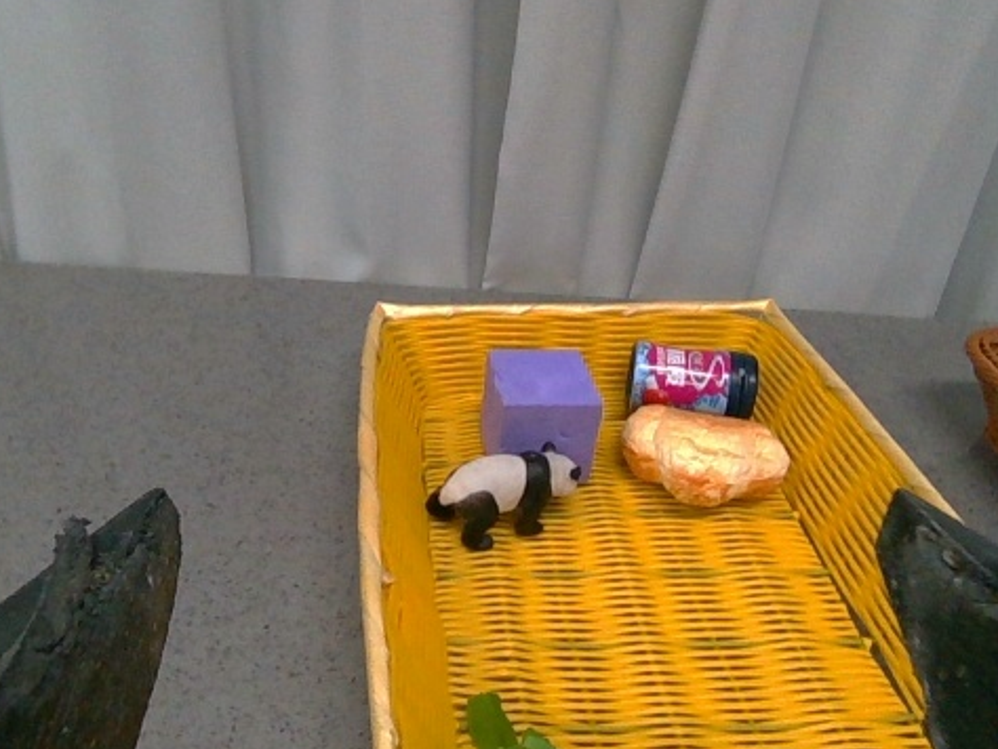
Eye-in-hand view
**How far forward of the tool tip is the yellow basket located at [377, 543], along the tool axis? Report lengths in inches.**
8.2 inches

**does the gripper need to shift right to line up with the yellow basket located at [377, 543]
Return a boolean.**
false

